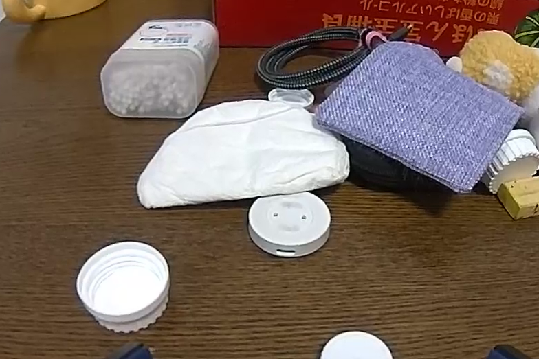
**From the camera's view, to reach the white pouch @ (245, 162), which way must the red cardboard box @ (389, 14) travel horizontally?**
left

**Given the purple cloth @ (416, 124), is the white disc @ (289, 224) down or up from it in the picture?**
down

**Is the width of the white disc @ (289, 224) too great for fingers that open to 0.1 meters? (yes/no)**
no

**The spot occupied by the purple cloth @ (416, 124) is where the pill container @ (162, 69) needs to end up; what move in the camera's left/right, up/down and forward/back directions gets it there? Measure in m. Count right and down and forward as positive.**
(0.150, 0.045, -0.035)

**In this photo, which way must the pill container @ (162, 69) travel vertically to reach the red cardboard box @ (389, 14): up or down?**
up

**would the white disc @ (289, 224) travel farther from the camera or closer to it on its way to the red cardboard box @ (389, 14)?**
farther

